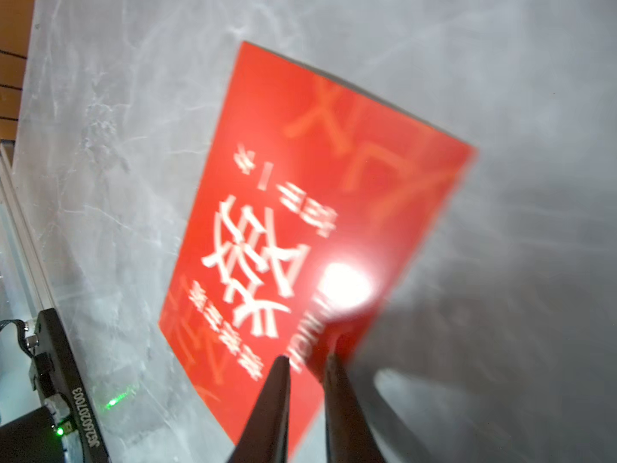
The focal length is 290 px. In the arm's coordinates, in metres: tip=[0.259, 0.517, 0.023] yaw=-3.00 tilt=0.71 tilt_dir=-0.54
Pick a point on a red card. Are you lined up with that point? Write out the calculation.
Red card: pixel (330, 177)
Going straight down, the gripper lands at: (318, 362)
Offset right in the picture: about 0.005 m
Offset up in the picture: about 0.060 m
Picture right, in the arm's axes = (cos(yaw), sin(yaw)) = (cos(-3.00), sin(-3.00)) = (-0.990, -0.141)
Picture up, in the arm's axes = (-sin(yaw), cos(yaw)) = (0.141, -0.990)
Move = offset right * picture right + offset up * picture up = 0.005 * (-0.990, -0.141) + 0.060 * (0.141, -0.990) = (0.004, -0.060) m
Goal = tip + move = (0.259, 0.517) + (0.004, -0.060) = (0.263, 0.457) m
Length of the move = sqrt(0.004^2 + (-0.060)^2) = 0.060 m
Lined up (within 0.02 m)? 0.060 >= 0.02, so no
